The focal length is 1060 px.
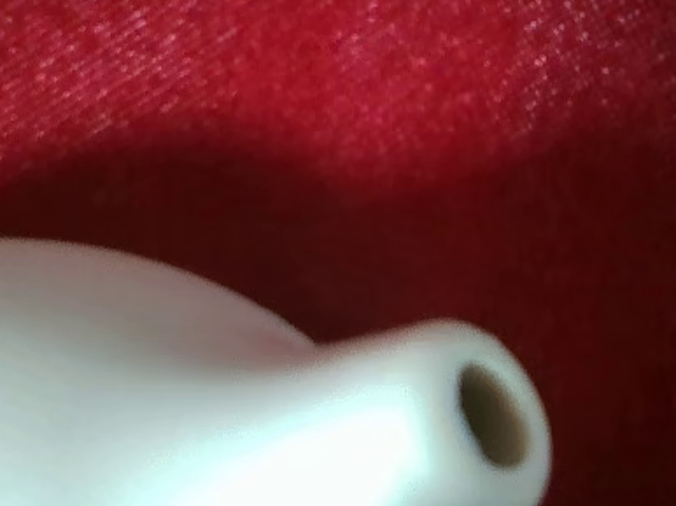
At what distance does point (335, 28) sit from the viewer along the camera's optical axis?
0.375 ft

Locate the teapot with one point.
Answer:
(70, 484)

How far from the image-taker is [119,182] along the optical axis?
118 millimetres

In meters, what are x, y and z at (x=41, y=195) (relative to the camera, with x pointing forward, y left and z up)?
(0.118, 0.033, 0.006)

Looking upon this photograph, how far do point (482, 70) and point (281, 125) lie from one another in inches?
0.89

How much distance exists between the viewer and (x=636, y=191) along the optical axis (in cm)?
12.1

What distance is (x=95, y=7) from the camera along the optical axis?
0.368 ft

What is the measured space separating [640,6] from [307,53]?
1.41 inches

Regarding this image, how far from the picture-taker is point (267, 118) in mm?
117

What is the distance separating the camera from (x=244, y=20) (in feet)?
0.372

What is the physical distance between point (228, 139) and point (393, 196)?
19mm

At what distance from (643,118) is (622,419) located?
36mm

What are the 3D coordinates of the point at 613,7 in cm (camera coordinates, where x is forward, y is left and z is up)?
(11.5, -2.9, 2.6)

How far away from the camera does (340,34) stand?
0.375 feet

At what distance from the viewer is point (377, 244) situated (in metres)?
0.121
